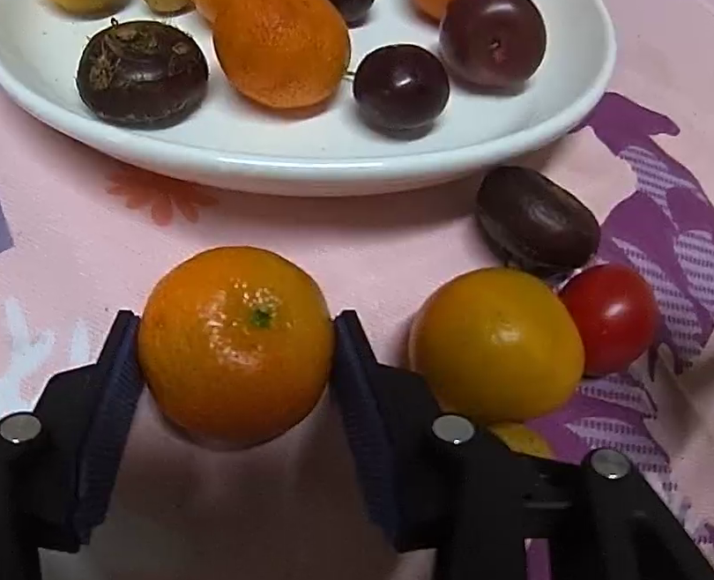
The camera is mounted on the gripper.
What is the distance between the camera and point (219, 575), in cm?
10.5 centimetres
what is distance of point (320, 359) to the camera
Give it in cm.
11.2 centimetres
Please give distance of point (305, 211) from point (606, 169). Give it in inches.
4.5 inches
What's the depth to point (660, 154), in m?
0.192 metres
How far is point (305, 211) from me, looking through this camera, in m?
0.154 metres
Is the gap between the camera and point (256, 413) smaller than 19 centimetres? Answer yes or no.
yes
